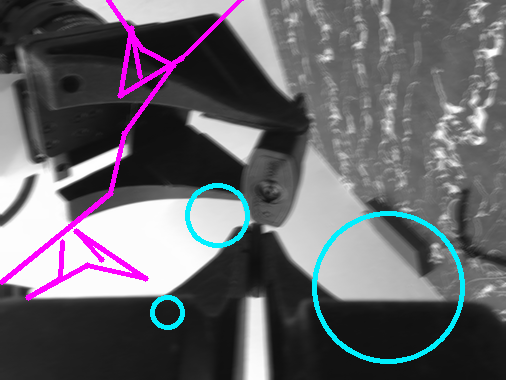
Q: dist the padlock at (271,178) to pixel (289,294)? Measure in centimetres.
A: 10.3 cm
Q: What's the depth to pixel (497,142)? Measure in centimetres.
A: 31.7 cm
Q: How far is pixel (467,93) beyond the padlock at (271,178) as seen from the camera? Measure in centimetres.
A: 14.2 cm
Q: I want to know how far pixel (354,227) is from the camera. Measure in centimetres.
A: 85.5 cm
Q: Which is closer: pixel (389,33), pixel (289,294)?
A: pixel (289,294)
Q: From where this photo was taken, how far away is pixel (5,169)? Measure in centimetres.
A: 16.7 cm
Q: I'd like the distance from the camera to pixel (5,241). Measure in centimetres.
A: 86.7 cm
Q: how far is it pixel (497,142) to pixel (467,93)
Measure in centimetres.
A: 5.4 cm
